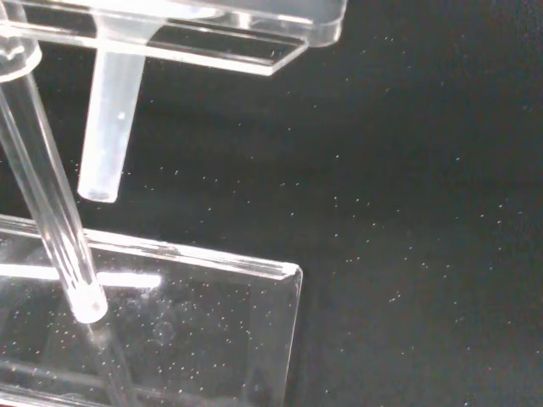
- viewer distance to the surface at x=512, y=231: 32.0 centimeters
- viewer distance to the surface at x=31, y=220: 29.9 centimeters
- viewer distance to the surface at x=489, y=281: 29.3 centimeters
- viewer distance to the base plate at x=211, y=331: 25.7 centimeters
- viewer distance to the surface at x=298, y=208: 32.3 centimeters
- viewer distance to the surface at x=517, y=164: 36.5 centimeters
